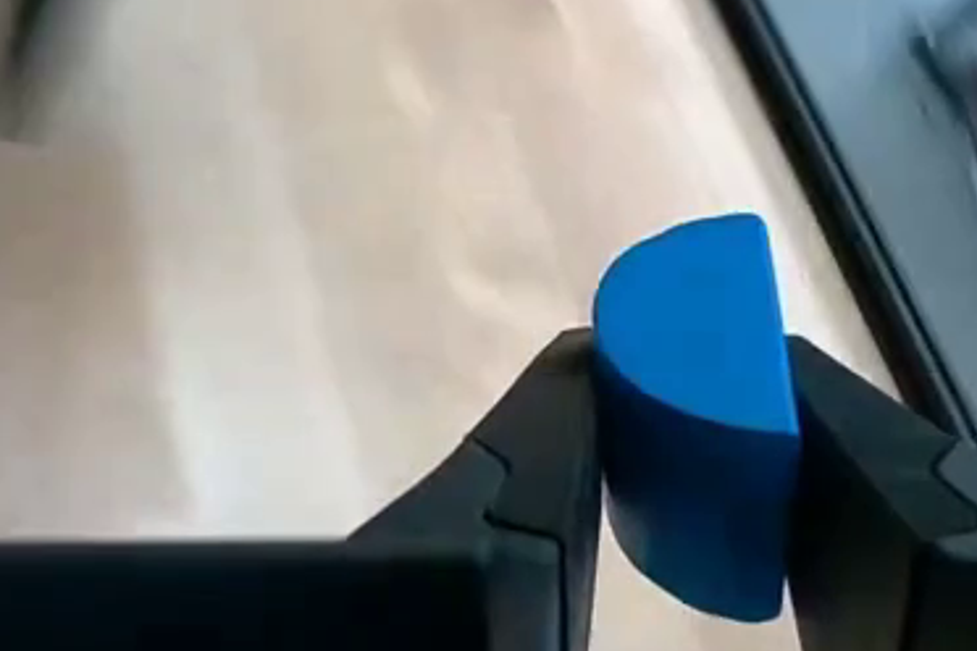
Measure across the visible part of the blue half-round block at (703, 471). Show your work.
Real size ≈ 4.4 cm
Opposite edges: (678, 227), (719, 616)
Size in pixels = sqrt((719 - 678)^2 + (616 - 227)^2) = 391 px
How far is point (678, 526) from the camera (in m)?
0.09
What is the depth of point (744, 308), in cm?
9.3
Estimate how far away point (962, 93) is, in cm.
258.6
